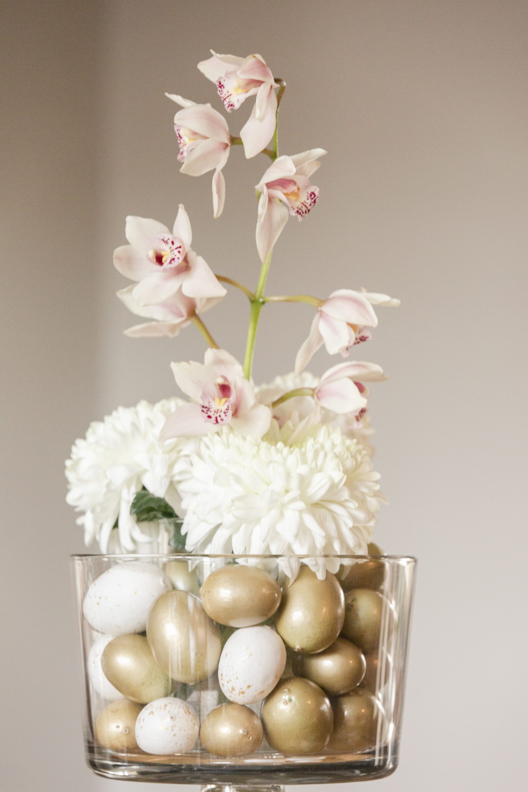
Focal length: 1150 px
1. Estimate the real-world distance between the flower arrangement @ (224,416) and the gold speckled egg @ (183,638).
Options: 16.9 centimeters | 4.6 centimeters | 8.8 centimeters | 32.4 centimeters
16.9 centimeters
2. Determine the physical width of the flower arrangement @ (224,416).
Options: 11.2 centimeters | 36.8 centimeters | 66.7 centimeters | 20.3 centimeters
20.3 centimeters
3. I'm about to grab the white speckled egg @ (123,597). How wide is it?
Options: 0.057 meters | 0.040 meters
0.040 meters
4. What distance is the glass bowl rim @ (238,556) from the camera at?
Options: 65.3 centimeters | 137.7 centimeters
65.3 centimeters
